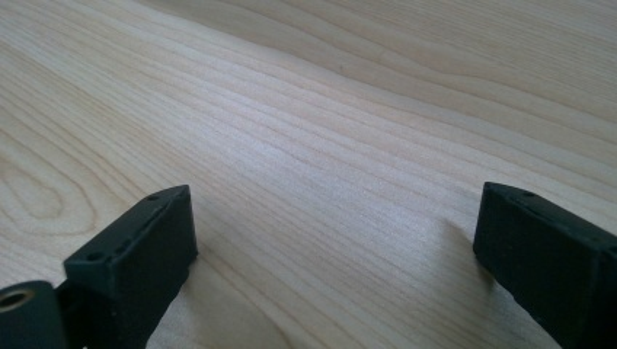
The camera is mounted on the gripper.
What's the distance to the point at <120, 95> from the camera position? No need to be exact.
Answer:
131 mm
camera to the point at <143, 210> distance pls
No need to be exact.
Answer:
71 mm
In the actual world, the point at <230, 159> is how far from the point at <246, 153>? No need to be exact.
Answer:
6 mm
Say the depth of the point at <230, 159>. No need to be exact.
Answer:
118 mm
